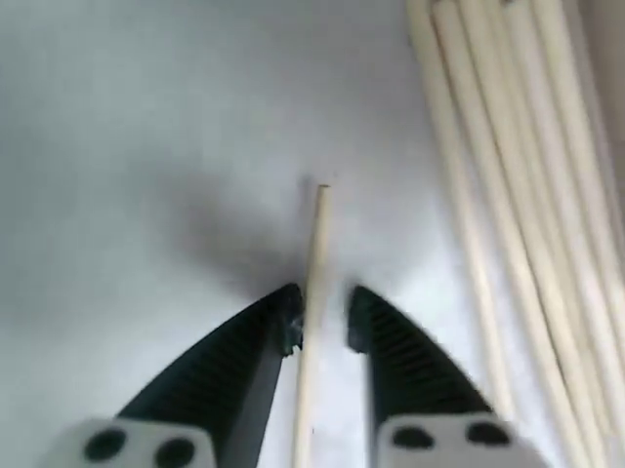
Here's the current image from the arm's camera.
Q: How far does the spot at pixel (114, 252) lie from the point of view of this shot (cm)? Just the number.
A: 12.1
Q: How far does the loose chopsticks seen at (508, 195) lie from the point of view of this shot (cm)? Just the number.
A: 12.0
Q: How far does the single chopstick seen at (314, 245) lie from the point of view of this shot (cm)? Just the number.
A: 12.3
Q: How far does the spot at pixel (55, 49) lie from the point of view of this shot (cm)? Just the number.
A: 10.5
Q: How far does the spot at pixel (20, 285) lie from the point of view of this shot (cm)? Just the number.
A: 12.1
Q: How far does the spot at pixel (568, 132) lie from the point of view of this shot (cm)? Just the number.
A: 11.5
